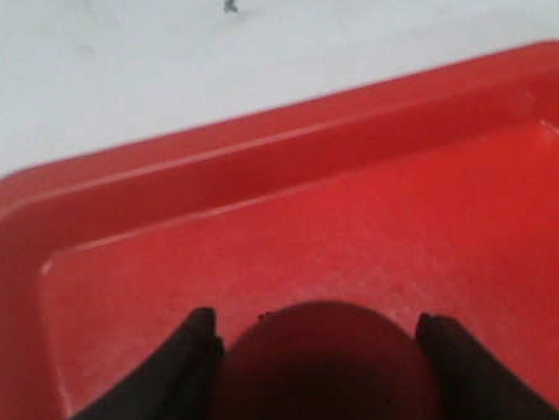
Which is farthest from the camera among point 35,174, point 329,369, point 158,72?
point 158,72

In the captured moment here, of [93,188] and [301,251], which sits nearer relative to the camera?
[93,188]

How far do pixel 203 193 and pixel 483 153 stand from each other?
114 mm

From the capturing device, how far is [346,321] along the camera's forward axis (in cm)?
10.2

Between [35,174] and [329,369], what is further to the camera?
[35,174]

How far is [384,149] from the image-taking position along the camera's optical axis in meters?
0.239

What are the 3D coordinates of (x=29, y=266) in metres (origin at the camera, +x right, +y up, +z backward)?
(-0.089, -0.020, -0.228)

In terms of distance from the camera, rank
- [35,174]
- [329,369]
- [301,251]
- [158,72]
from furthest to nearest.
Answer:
[158,72]
[301,251]
[35,174]
[329,369]

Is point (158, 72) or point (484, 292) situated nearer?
point (484, 292)

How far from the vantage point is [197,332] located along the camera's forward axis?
10.7 centimetres

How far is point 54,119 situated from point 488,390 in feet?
0.698

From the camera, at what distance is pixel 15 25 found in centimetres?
26.5

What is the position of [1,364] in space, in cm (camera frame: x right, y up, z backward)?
(-8.8, -4.9, -20.5)

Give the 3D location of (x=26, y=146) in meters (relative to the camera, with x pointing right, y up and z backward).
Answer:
(-0.098, 0.025, -0.250)

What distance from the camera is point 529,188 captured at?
244 mm

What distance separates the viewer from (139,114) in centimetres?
25.4

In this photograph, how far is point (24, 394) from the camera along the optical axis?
0.209 metres

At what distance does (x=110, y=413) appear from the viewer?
8.2 centimetres

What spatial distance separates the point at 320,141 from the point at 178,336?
13.2 cm

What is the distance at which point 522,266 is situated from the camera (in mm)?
235

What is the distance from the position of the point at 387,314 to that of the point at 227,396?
14.1 centimetres

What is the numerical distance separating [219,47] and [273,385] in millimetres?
194

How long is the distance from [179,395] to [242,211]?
6.01 inches
